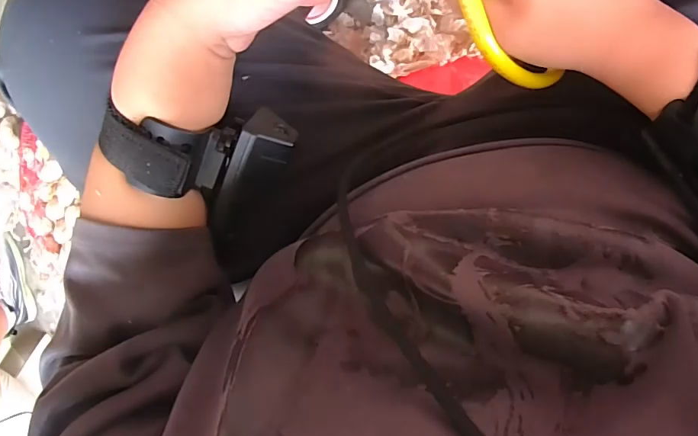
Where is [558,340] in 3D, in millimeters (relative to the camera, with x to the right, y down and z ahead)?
(72, 44, 149)

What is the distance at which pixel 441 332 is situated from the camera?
0.623 ft

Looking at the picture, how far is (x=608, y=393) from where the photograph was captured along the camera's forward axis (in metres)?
0.142

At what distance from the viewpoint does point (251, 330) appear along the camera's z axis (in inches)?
7.95

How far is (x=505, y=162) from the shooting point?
0.749ft

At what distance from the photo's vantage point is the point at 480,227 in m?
0.203

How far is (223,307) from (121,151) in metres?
0.111

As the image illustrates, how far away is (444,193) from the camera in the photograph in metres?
0.238

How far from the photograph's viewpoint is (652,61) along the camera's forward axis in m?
0.184

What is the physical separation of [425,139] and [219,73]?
144 millimetres

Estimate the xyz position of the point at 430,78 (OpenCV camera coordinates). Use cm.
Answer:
(10.1, -18.5, 59.7)

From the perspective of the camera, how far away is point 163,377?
8.60 inches

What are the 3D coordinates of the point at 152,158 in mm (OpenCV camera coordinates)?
(-96, -27, 209)

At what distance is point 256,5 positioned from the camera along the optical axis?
18.7 centimetres

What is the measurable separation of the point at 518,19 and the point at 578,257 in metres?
0.120
